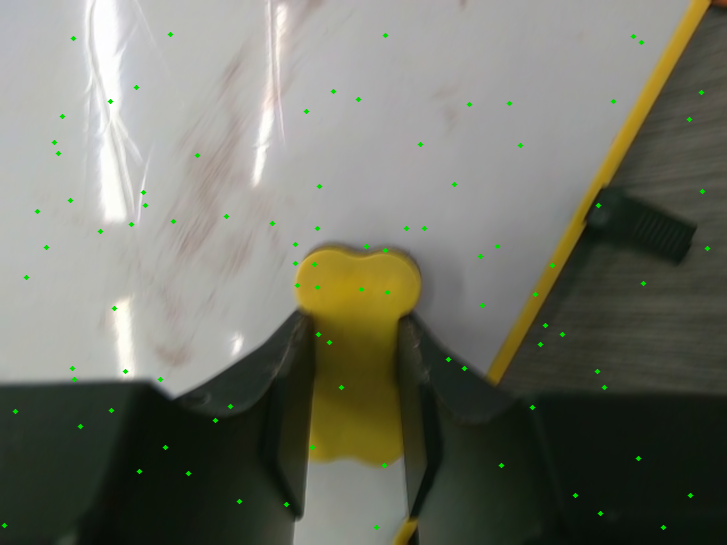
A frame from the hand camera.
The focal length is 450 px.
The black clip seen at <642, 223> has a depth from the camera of 142 mm.
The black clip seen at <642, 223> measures 13 mm across.
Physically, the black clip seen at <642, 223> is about 33 mm in length.
